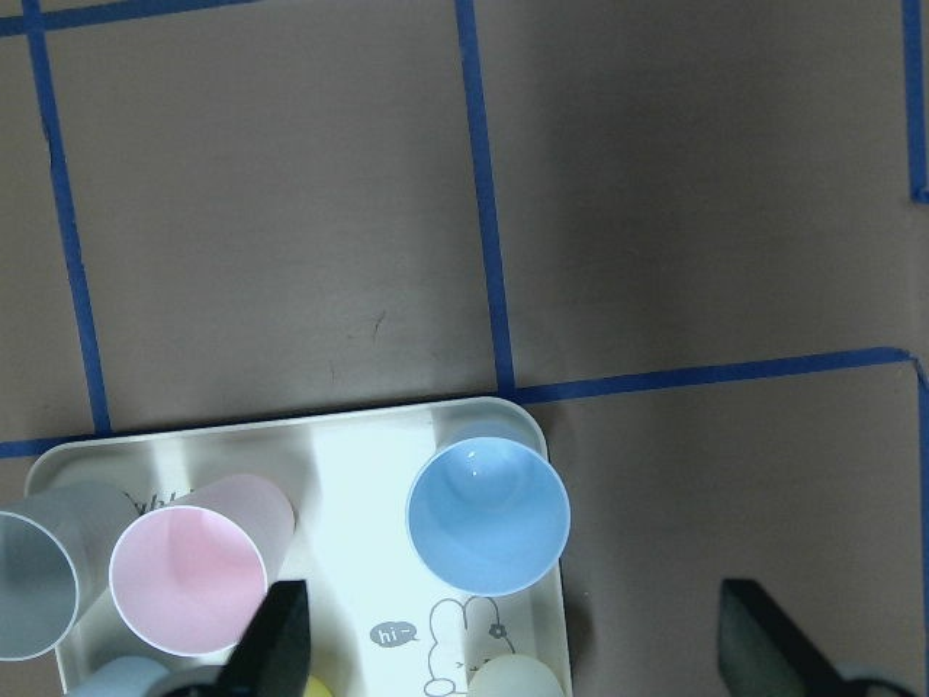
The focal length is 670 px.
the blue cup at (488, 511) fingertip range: 237 millimeters
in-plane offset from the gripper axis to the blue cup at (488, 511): left 2 millimeters / down 63 millimeters
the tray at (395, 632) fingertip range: 282 millimeters
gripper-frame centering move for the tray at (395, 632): left 59 millimeters / down 142 millimeters
